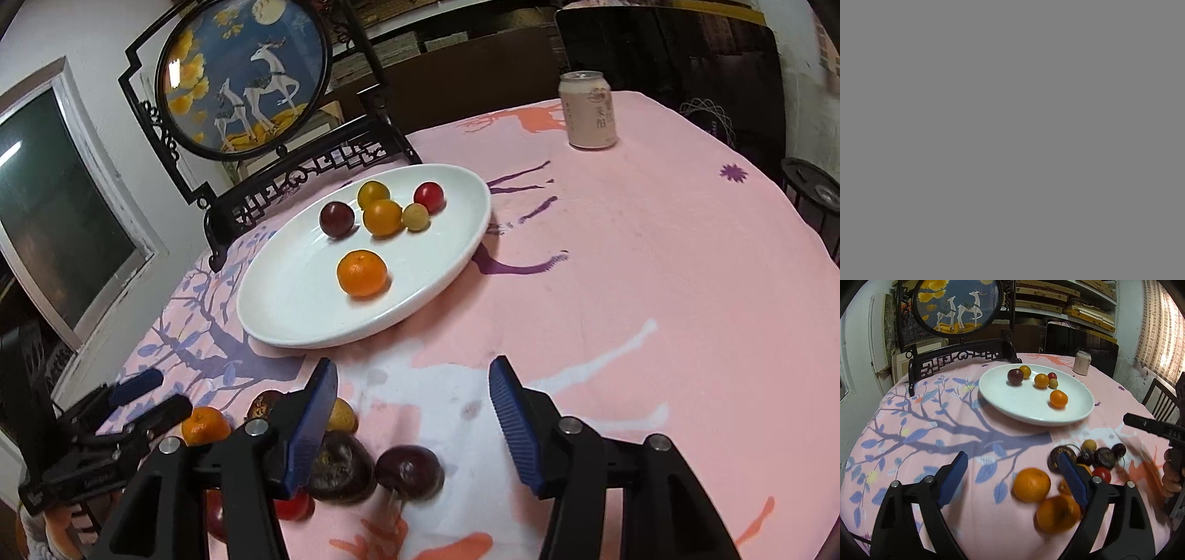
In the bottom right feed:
1. Exceeds 2 cm in width: the mandarin at <1059, 398>?
Yes
2. Which lies at the greater depth: the mandarin at <1059, 398> or the dark plum at <1016, 376>?
The dark plum
3. The black stand at <961, 308> and the pale can at <1082, 365>: which is further from the camera?
The pale can
